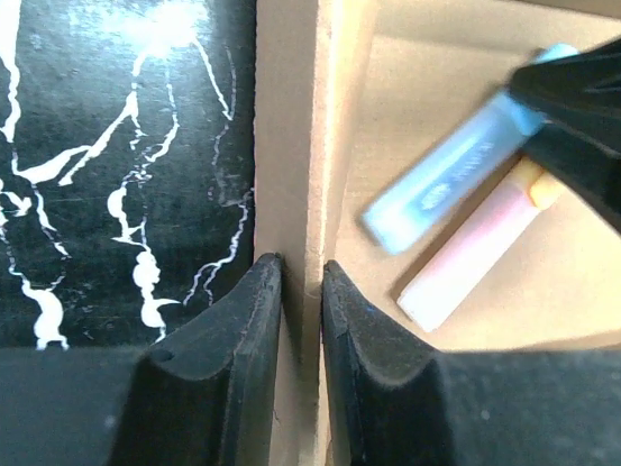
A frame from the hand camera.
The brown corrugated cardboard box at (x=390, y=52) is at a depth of 185 mm.
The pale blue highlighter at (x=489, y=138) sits 100 mm from the gripper's fingertips.
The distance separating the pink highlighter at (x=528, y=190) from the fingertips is 117 mm.
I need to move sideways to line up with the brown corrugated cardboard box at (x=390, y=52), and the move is 34 mm to the right.
